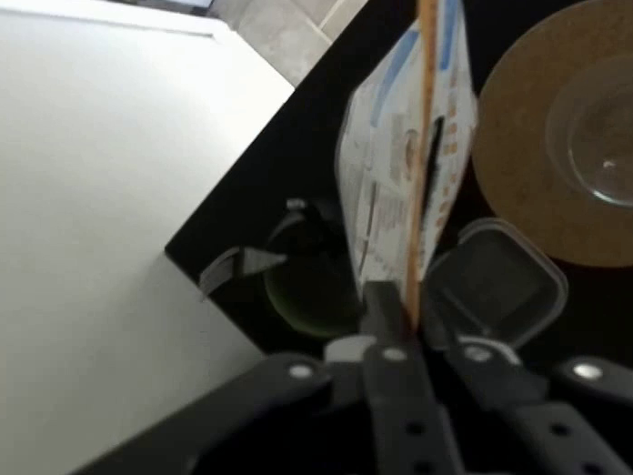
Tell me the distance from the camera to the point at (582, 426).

10.0 cm

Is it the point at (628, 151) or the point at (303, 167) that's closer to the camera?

the point at (628, 151)

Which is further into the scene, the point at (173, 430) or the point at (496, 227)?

the point at (496, 227)

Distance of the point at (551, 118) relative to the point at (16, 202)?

39.2 cm

